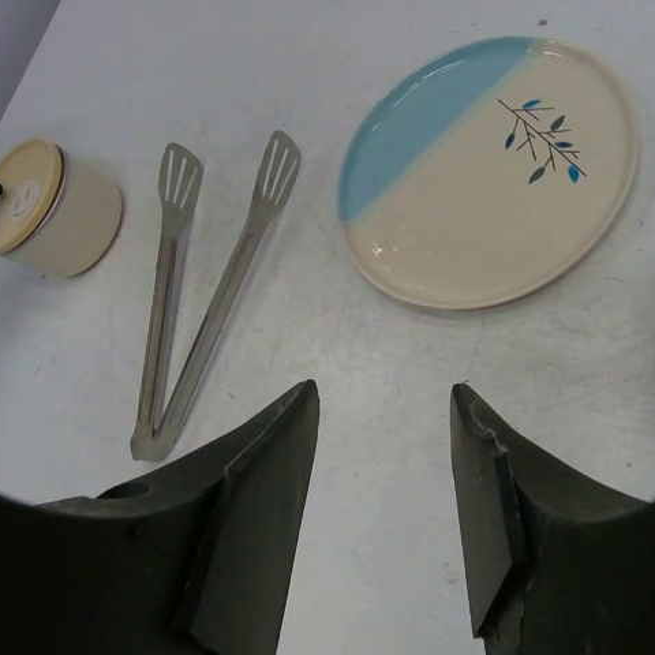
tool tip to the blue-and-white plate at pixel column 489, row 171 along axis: 233 mm
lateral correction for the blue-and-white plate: Right by 61 mm
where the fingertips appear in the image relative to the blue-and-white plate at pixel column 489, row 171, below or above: Below
